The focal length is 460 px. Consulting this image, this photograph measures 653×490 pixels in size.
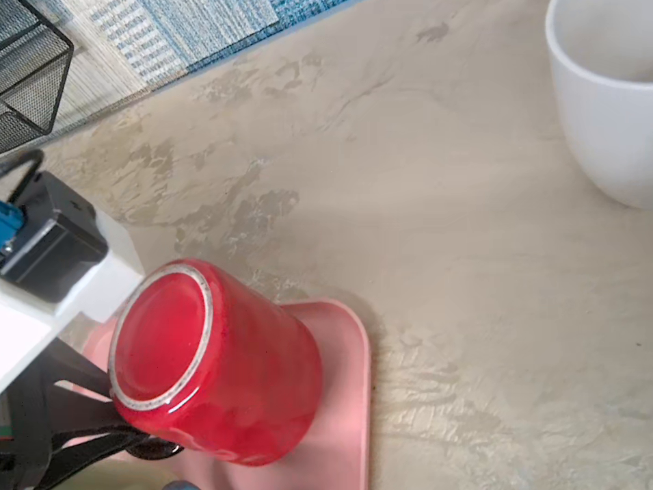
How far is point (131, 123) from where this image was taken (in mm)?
538

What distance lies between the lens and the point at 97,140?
0.56 metres

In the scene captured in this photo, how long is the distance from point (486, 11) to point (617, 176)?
0.18 metres

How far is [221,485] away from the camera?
0.28 m

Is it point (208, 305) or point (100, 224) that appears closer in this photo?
point (100, 224)

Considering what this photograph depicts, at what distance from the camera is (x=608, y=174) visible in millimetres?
240

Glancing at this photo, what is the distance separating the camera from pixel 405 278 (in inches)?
11.85

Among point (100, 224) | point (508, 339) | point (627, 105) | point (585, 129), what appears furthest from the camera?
point (508, 339)

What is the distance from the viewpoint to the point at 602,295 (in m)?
0.26

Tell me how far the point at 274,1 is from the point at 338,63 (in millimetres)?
130

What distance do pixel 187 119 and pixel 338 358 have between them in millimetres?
316

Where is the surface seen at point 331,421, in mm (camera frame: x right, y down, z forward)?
(0, 97, 276)

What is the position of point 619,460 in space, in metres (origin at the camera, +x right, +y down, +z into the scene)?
(0.120, 0.086, 0.227)

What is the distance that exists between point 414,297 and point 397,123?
12.8 centimetres

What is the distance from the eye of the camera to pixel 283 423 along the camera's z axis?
9.37 inches

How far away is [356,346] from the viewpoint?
0.949 ft

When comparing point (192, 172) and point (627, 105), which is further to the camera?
point (192, 172)

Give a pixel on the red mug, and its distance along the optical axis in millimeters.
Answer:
[231,358], 201 millimeters
